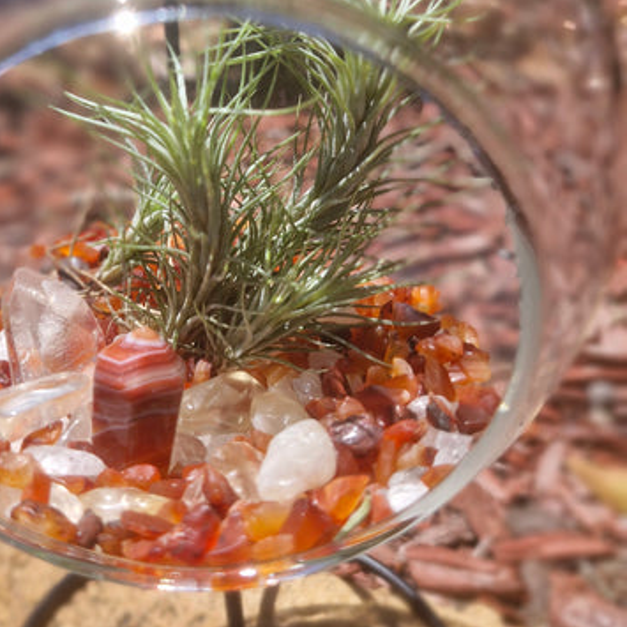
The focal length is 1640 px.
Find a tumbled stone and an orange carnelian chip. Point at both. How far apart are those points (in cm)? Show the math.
Tumbled stone: at (136, 400), depth ≈ 26.6 cm
Orange carnelian chip: at (186, 539), depth ≈ 25.8 cm
Gap in the image plane ≈ 2.2 cm
Depth gap = 26.6 − 25.8 = 0.8 cm
Total distance = √(gap in the image plane² + depth gap²) = √(2.2² + 0.8²) = 2.3 cm
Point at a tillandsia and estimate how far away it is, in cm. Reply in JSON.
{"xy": [267, 177], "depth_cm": 30.5}
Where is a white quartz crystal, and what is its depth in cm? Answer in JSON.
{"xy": [29, 405], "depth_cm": 28.2}
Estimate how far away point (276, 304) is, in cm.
29.1
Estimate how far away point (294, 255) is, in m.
0.304
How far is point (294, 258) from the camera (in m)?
0.301
